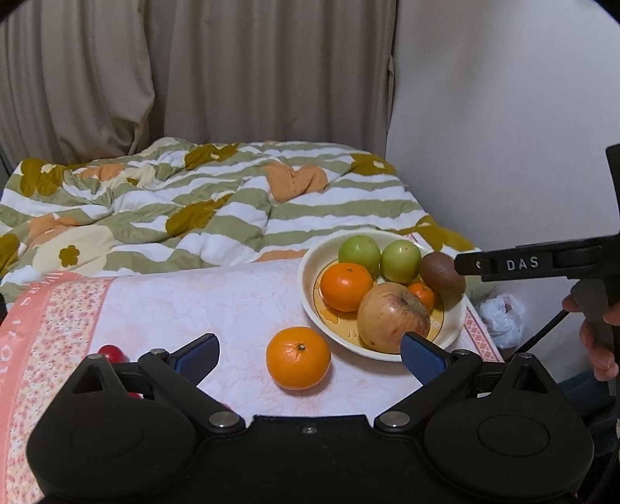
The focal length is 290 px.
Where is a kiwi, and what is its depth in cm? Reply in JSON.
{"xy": [442, 273], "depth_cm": 30.6}
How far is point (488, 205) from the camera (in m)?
0.765
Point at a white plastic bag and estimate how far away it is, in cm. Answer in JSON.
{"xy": [502, 319], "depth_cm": 67.8}
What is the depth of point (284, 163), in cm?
106.1
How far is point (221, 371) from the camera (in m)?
0.265
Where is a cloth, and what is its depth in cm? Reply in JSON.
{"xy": [193, 302], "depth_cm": 32.3}
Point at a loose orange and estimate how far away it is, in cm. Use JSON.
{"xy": [298, 357], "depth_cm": 23.8}
